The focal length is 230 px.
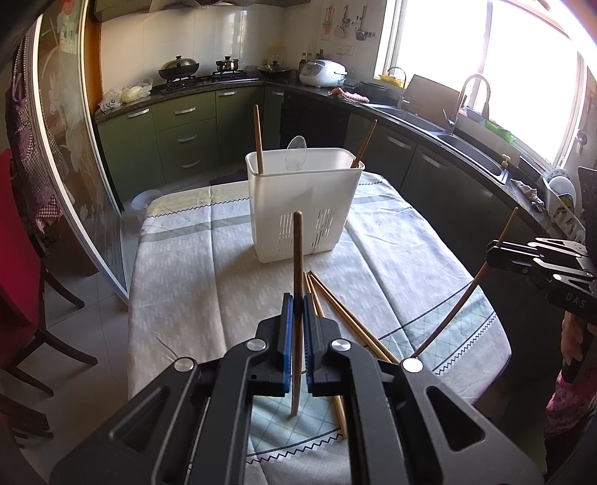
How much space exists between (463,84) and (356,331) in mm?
1590

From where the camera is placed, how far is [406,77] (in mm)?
1083

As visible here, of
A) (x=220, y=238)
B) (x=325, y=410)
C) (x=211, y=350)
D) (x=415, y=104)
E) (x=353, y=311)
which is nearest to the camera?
(x=325, y=410)

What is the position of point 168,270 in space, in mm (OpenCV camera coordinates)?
(-203, 41, 322)

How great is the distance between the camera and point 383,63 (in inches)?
47.33

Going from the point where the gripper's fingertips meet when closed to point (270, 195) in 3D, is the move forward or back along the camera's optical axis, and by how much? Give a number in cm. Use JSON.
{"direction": "forward", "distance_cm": 12.7}

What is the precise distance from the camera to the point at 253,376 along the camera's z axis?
7.0 centimetres

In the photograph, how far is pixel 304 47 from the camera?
1470 mm

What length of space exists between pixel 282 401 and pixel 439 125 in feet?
4.793

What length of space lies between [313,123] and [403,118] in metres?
0.555

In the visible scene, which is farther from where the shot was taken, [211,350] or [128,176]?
[128,176]

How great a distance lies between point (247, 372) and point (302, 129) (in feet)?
4.927

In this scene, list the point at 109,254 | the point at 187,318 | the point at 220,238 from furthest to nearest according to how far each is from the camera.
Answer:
the point at 109,254 → the point at 220,238 → the point at 187,318

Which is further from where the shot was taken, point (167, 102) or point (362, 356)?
point (167, 102)

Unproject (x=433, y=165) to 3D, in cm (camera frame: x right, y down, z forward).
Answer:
(55.7, -32.3, 78.0)

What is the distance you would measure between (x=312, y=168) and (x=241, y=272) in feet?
0.600

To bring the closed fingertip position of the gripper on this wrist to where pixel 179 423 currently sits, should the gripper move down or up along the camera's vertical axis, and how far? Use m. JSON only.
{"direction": "down", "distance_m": 0.016}

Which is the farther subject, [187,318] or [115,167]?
[115,167]

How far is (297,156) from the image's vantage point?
0.290 meters

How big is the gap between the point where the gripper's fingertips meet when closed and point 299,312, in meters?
0.008

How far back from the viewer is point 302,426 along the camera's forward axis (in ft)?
0.643

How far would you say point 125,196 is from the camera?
137.2 cm

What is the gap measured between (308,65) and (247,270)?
1.588 meters

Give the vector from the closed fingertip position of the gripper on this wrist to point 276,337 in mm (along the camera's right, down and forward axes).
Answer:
(-8, 4, -42)

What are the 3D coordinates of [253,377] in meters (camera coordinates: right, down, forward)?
(-0.015, 0.046, 0.070)

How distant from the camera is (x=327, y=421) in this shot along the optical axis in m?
0.202

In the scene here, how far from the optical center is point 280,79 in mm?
1464
